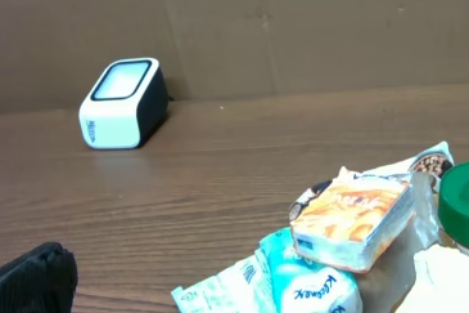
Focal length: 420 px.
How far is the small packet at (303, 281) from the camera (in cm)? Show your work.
Physical size ≈ 4.4 cm
Opposite edges: (273, 289), (345, 271)
Apparent size = sqrt((345 - 273)^2 + (289 - 271)^2) = 74 px
Depth = focal length * physical size / apparent size = 420 * 4.4 / 74 = 25.0 cm
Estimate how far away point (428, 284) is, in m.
0.23
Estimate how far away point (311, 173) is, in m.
0.44
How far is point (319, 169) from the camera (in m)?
0.45
